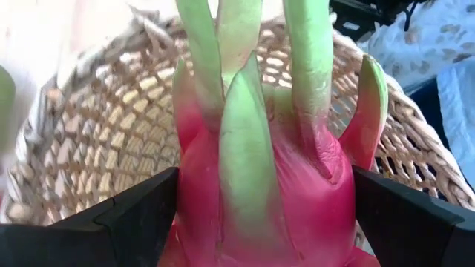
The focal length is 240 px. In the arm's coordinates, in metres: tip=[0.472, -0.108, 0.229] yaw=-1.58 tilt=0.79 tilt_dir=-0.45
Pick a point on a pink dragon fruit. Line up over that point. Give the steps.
Pink dragon fruit: pixel (259, 185)
Going straight down, the gripper lands at: (262, 177)
Gap right in the image ≈ -0.015 m
Gap up in the image ≈ -0.007 m
Image right, in the arm's axes = (cos(yaw), sin(yaw)) = (cos(-1.58), sin(-1.58)) = (-0.009, -1.000)
Image up, in the arm's axes = (-sin(yaw), cos(yaw)) = (1.000, -0.009)
Move = gap right × image right + gap up × image up = -0.015 × (-0.009, -1.000) + (-0.007) × (1.000, -0.009) = (-0.007, 0.015) m
Goal = tip + move = (0.472, -0.108) + (-0.007, 0.015) = (0.465, -0.093) m
Length of the move = √((-0.007)² + 0.015²) = 0.017 m
Lined up to begin with (within 0.02 m)? 0.017 < 0.02, so yes
